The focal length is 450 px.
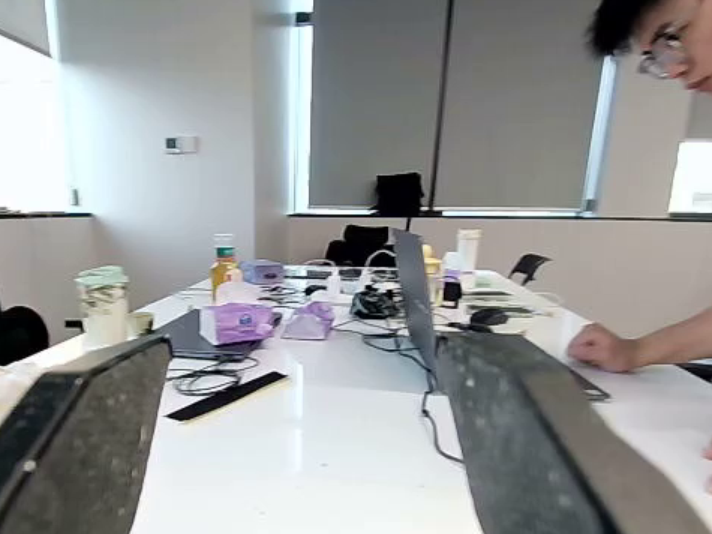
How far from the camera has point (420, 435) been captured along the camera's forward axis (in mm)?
548

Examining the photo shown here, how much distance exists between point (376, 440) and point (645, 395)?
444 mm

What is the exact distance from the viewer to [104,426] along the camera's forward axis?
0.069 metres

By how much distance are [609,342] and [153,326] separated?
878 millimetres

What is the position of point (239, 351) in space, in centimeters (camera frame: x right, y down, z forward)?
(-21.0, 15.2, 78.9)

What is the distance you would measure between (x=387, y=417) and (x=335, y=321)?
1.581 feet

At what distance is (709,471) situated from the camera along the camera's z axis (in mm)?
505

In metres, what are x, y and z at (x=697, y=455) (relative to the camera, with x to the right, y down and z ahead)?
(0.396, 0.219, 0.541)

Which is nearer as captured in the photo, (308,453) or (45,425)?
(45,425)

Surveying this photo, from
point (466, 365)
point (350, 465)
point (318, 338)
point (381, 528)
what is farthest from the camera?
point (318, 338)

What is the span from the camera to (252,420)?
1.837 ft

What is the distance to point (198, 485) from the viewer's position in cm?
42.1

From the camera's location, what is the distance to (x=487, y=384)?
8.0cm

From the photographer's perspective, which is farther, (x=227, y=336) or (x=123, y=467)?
(x=227, y=336)

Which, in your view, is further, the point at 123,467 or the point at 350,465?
the point at 350,465

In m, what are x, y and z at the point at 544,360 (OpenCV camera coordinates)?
(0.032, 0.016, 0.079)

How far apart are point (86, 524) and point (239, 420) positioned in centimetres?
53.1

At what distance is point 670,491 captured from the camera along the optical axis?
5.5cm

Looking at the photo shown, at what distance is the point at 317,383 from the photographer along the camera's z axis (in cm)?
69.6

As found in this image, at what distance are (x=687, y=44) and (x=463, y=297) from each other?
83.3 cm

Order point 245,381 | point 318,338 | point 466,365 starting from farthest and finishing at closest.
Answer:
point 318,338
point 245,381
point 466,365

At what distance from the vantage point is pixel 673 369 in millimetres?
828

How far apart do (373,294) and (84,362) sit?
3.423 feet
